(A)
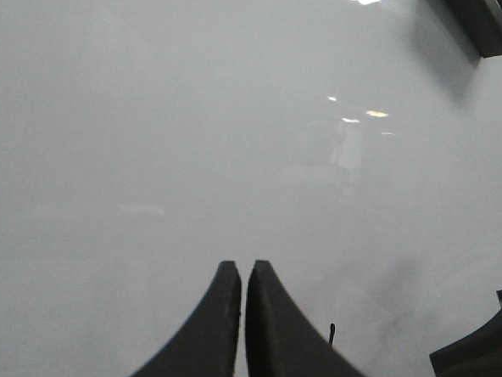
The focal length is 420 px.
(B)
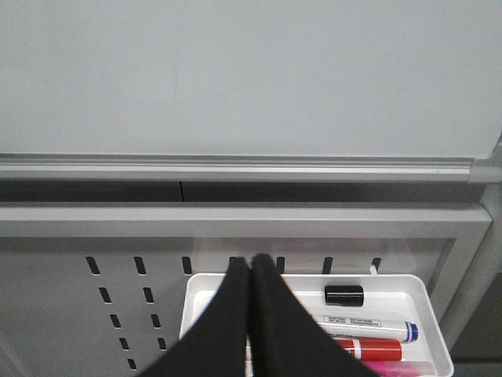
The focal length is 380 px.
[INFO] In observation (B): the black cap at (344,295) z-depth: 12.7 in
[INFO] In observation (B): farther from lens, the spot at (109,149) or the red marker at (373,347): The red marker at (373,347)
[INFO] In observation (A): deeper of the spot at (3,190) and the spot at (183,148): The spot at (183,148)
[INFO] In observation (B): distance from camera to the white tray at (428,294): 12.2 in
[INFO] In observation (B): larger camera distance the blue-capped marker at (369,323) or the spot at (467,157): The blue-capped marker at (369,323)
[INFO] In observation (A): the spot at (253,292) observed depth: 3.8 in
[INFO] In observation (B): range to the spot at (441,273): 12.6 in
